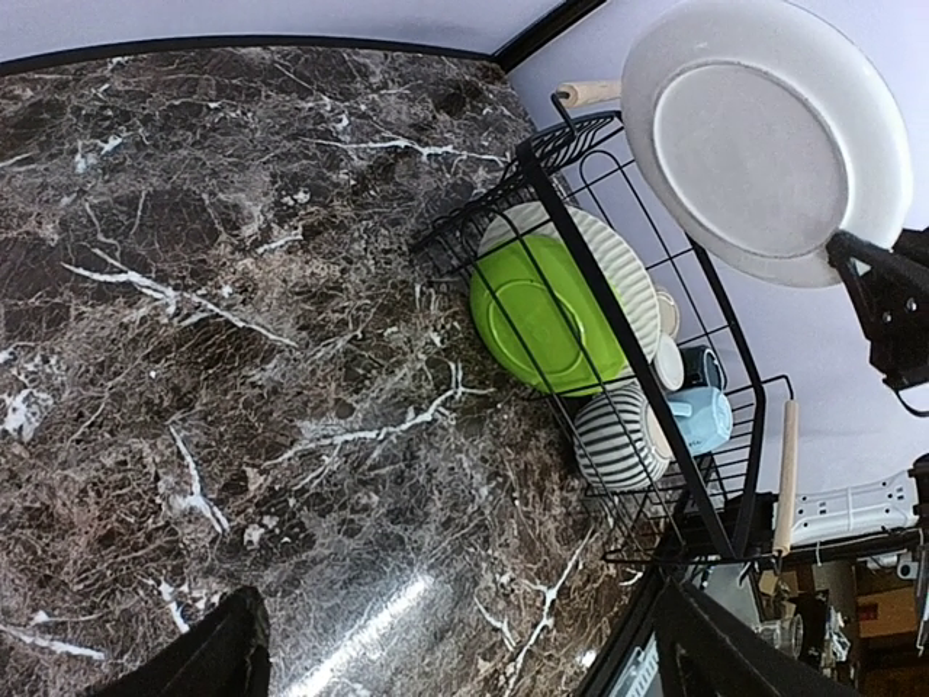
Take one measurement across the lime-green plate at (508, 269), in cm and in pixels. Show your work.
Physical span ≈ 13.7 cm
Edges: (500, 249), (579, 395)
Span in pixels = √((579 - 500)² + (395 - 249)²) = 166 px
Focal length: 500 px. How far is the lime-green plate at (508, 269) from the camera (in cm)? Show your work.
Distance = focal length · physical span / span in pixels = 500 · 13.7 / 166 = 41.3 cm
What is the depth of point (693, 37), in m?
0.216
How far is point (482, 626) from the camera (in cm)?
36.9
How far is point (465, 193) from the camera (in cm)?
51.9
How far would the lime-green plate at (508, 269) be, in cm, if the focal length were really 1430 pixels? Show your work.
Distance = focal length · physical span / span in pixels = 1430 · 13.7 / 166 = 118.0 cm
